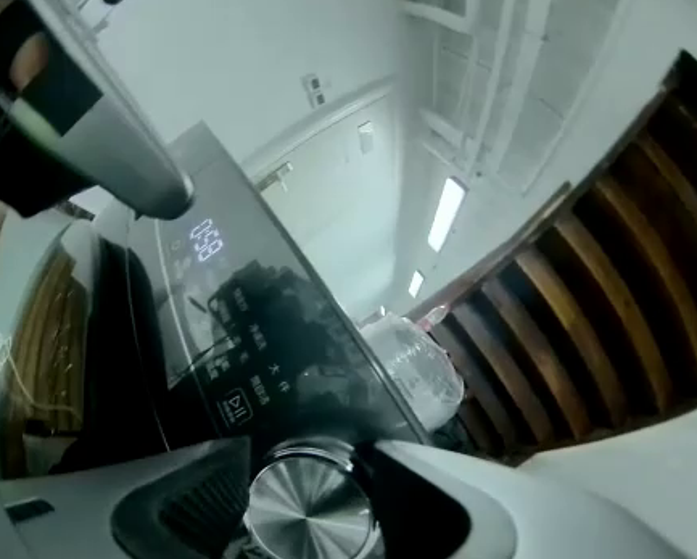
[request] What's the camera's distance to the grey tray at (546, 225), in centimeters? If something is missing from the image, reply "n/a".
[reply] n/a
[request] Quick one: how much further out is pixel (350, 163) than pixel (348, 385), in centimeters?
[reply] 186.1
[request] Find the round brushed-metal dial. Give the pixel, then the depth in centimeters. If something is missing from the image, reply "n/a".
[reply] (309, 524), 7.6 cm
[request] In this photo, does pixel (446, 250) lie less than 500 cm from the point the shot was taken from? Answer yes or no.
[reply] yes
